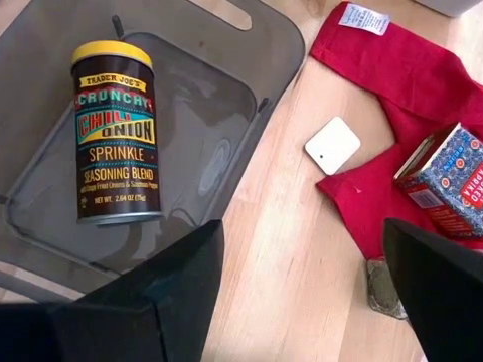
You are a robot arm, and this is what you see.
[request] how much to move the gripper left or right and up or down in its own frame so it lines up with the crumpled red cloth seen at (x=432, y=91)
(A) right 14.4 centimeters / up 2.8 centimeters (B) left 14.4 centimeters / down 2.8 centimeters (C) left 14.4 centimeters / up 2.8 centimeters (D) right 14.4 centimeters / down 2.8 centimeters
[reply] A
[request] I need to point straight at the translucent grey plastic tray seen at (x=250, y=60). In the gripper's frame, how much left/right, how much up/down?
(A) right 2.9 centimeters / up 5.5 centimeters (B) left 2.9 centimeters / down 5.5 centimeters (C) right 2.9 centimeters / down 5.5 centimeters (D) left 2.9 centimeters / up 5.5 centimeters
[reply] D
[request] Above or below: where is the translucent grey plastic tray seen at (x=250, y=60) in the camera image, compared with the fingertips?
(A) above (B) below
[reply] A
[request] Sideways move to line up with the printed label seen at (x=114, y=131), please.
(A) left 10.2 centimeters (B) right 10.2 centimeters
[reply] A
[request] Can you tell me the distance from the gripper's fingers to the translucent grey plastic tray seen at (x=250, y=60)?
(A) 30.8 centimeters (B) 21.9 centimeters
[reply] B
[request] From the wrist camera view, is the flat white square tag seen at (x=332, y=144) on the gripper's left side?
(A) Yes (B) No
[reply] B
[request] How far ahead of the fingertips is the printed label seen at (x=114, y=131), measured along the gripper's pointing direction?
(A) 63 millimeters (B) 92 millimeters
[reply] B
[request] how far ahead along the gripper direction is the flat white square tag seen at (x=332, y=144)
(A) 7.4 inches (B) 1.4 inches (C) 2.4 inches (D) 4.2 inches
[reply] A
